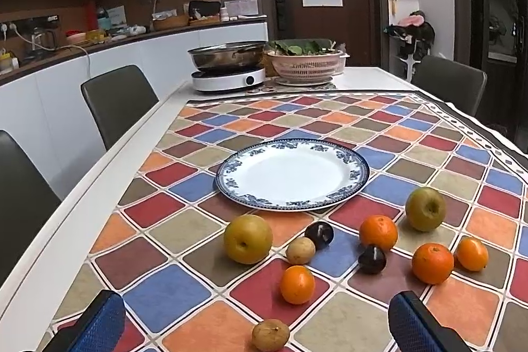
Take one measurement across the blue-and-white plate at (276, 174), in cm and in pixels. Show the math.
True size: about 21.7 cm
Edge pixels: (217, 174), (368, 174)
Size in pixels = 368 - 217 = 151 px
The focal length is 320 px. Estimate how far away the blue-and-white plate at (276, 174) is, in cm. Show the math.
Distance = focal length * true size / size in pixels = 320 * 21.7 / 151 = 46.0 cm
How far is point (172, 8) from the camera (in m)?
2.040
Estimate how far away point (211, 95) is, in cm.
98.4
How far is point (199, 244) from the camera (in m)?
0.353
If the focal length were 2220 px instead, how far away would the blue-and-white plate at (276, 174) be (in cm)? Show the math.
Distance = focal length * true size / size in pixels = 2220 * 21.7 / 151 = 319.0 cm
